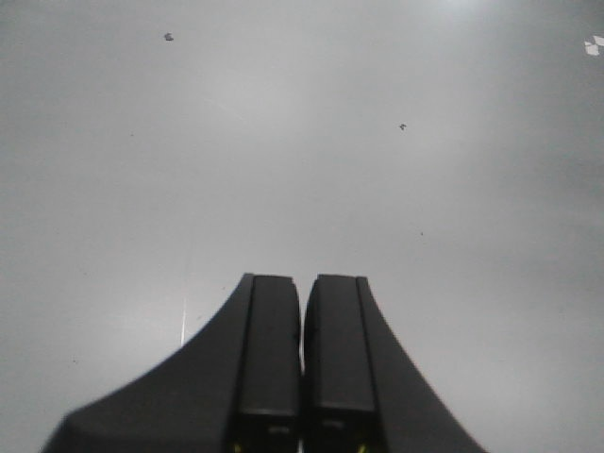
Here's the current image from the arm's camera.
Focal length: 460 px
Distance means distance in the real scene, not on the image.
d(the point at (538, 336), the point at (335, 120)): 0.77 meters
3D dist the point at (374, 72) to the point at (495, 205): 0.50 meters
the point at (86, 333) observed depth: 1.03 meters
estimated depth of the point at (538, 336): 0.99 meters
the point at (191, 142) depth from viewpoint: 1.41 meters
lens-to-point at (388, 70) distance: 1.31 meters
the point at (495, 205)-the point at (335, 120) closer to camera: the point at (495, 205)
